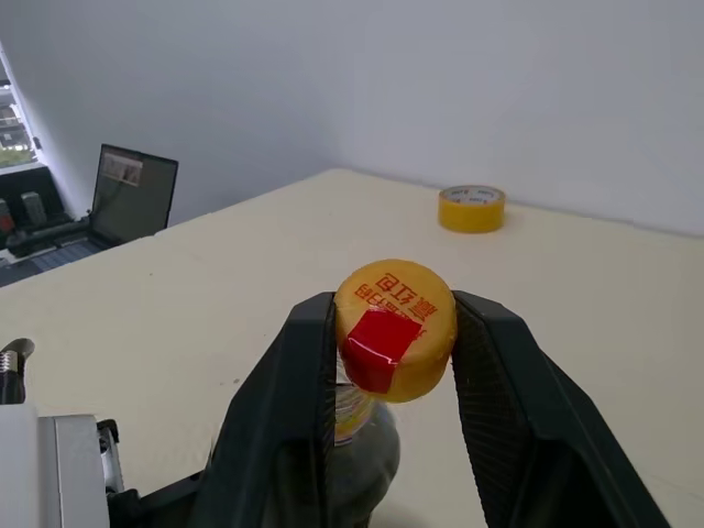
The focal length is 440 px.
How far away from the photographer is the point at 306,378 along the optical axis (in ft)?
0.221

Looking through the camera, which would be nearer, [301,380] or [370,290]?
[301,380]

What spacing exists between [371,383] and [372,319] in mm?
12

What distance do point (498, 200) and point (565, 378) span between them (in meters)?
0.568

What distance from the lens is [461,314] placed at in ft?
0.294

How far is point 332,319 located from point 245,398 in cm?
2.6

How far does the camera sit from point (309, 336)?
0.250 ft

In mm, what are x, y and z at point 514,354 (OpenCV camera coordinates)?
(28, 15, 72)

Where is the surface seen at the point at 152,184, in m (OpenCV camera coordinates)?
(-0.401, -0.162, 0.904)

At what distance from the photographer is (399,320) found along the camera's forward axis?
0.281ft

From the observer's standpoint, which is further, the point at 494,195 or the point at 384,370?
the point at 494,195

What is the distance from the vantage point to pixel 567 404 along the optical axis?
2.50 inches

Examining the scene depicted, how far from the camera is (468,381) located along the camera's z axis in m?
0.084

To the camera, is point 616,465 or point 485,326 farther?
point 485,326

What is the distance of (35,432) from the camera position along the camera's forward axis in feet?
0.325

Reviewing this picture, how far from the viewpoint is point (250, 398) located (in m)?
0.065

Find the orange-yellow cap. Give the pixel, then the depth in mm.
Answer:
(396, 329), 84 mm

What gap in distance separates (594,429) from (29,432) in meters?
0.116
